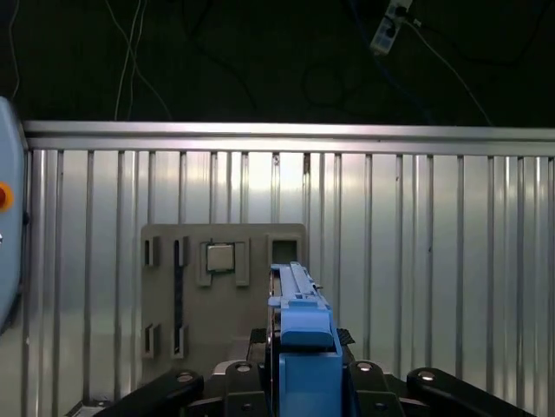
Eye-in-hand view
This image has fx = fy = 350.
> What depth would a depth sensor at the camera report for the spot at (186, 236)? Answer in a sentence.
The z-distance from the camera to the spot at (186, 236) is 0.43 m.
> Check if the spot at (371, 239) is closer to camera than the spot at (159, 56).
yep
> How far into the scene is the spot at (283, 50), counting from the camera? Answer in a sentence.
The spot at (283, 50) lies at roughly 1.27 m from the camera.
